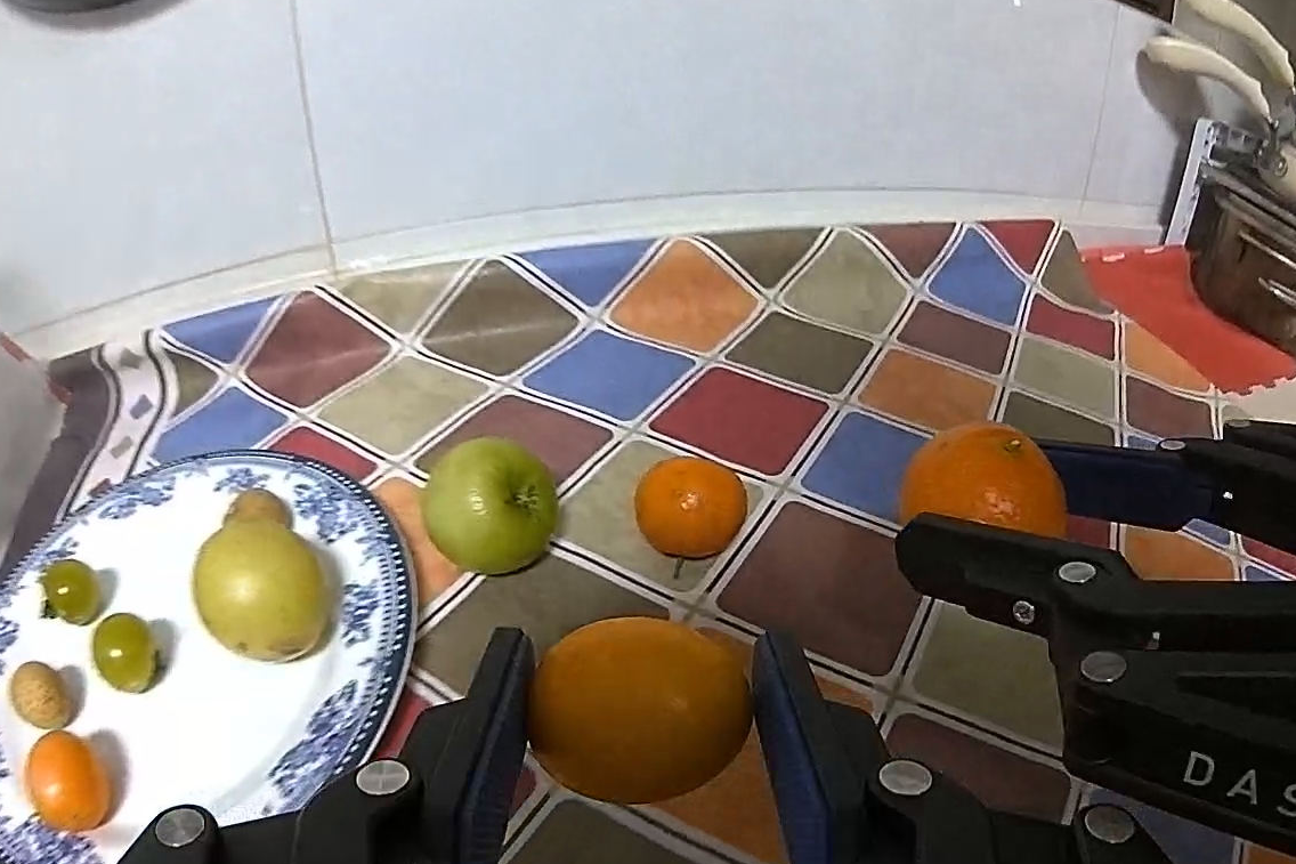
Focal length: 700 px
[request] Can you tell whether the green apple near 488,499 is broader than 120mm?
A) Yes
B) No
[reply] B) No
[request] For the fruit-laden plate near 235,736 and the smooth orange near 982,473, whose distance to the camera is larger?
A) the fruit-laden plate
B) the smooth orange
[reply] A) the fruit-laden plate
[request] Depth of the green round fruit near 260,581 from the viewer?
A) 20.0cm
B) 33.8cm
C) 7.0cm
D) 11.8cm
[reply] A) 20.0cm
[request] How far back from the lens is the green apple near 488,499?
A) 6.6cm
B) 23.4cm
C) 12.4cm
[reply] B) 23.4cm
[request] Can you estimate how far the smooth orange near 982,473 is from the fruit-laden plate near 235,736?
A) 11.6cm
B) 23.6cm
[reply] B) 23.6cm
